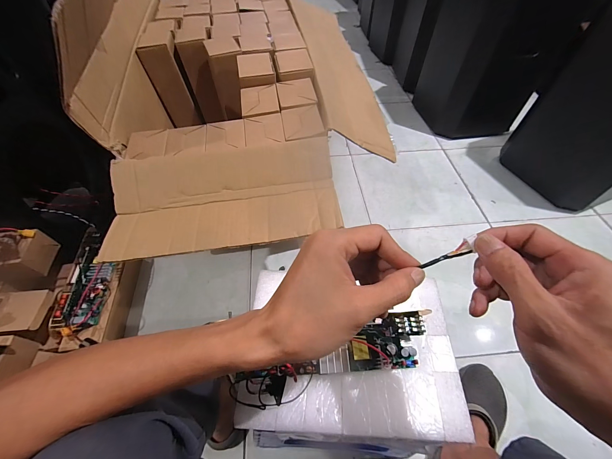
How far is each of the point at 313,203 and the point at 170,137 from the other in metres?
0.314

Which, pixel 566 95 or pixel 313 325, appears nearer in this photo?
pixel 313 325

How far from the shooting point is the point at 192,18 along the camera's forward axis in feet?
2.454

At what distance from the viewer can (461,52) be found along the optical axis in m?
0.950

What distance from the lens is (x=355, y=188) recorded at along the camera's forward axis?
39.39 inches

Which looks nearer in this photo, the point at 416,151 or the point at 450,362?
the point at 450,362

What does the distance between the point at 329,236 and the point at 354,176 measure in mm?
897

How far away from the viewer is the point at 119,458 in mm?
173

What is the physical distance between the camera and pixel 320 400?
0.338m

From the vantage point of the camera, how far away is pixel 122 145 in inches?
20.07

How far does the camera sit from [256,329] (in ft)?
0.601

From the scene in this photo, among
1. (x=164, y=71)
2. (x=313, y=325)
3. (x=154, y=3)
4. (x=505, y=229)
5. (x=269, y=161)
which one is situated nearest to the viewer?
(x=313, y=325)

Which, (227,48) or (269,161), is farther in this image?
(227,48)

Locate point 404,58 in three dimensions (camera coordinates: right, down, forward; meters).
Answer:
(0.516, -0.896, 1.406)

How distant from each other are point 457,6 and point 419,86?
1.009ft

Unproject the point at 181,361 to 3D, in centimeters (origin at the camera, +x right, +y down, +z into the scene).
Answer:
(-8.6, 9.1, 18.5)

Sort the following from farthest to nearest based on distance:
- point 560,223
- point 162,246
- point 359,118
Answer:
point 560,223
point 359,118
point 162,246

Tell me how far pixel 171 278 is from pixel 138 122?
0.422m

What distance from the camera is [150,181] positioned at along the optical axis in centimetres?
48.1

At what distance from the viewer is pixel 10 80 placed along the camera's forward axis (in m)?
0.643

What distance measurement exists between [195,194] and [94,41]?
1.079ft

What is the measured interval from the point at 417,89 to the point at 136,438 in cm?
144.8

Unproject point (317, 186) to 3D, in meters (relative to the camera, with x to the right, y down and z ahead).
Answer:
(0.021, -0.080, 0.495)
